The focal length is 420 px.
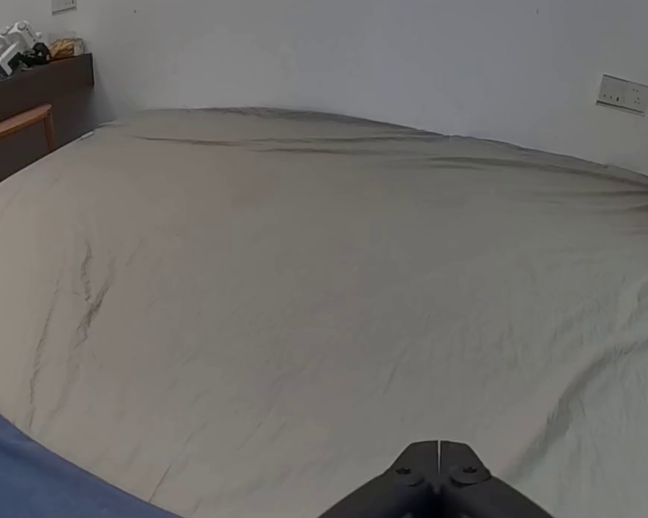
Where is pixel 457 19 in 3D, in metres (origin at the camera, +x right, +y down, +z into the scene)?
(0.360, -0.727, 1.103)

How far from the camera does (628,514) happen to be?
0.288m

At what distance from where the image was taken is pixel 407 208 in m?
0.833

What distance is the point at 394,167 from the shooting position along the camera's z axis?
1.027 metres

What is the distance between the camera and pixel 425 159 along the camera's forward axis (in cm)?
107.3

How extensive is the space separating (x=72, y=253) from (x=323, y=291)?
0.475 meters

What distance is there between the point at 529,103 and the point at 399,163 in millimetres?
514

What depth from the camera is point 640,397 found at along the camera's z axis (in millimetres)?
403

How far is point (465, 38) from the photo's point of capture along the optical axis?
1124 millimetres

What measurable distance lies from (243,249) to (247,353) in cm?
23.9

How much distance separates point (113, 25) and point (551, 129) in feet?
5.532

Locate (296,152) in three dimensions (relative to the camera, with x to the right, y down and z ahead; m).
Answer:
(-0.080, -0.277, 1.108)

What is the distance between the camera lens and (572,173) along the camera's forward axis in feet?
3.471

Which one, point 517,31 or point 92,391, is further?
point 517,31

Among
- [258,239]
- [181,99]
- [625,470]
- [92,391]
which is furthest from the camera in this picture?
[181,99]

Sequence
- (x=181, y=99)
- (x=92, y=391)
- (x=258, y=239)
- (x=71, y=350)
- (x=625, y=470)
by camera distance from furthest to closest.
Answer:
(x=181, y=99)
(x=258, y=239)
(x=71, y=350)
(x=92, y=391)
(x=625, y=470)

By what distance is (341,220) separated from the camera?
792 millimetres

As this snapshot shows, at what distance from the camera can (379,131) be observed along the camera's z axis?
4.136ft

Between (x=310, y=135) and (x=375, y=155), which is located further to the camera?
(x=310, y=135)

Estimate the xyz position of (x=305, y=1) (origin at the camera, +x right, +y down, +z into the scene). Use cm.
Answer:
(-10.4, -81.3, 121.2)

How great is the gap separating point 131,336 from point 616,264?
0.814 meters

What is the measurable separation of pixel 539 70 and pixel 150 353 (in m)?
1.250
